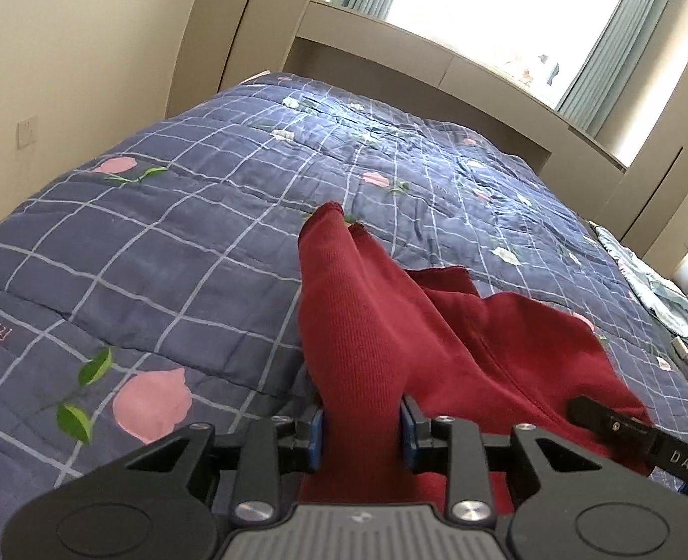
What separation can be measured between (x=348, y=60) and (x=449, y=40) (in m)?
0.663

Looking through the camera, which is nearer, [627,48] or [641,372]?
[641,372]

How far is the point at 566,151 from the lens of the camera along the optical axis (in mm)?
1587

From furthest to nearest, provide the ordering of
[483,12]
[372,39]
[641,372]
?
[483,12]
[372,39]
[641,372]

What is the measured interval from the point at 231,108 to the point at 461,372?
609 millimetres

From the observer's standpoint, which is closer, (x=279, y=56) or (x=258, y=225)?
(x=258, y=225)

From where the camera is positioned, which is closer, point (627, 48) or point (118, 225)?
point (118, 225)

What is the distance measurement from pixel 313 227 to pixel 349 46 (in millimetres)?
1615

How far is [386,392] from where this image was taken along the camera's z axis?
0.444 ft

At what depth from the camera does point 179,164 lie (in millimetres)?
370

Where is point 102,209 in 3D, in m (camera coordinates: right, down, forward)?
(-0.206, -0.064, 0.263)

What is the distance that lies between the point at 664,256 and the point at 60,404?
8.451 ft

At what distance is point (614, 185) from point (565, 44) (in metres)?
0.959

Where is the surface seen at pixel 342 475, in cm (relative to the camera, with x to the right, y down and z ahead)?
(-0.1, 7.2, 12.3)

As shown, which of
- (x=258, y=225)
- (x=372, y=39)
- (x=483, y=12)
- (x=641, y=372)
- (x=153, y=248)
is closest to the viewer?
(x=153, y=248)

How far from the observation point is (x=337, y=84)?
1.786 metres

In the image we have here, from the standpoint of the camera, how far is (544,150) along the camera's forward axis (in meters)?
1.670

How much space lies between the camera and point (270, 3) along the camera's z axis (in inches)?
51.72

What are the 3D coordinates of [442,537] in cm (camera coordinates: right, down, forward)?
(1.6, 4.2, 4.9)

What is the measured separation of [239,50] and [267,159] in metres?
1.425

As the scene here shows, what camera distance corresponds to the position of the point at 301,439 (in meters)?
0.100

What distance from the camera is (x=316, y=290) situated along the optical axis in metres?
0.174

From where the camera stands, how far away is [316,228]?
218 millimetres
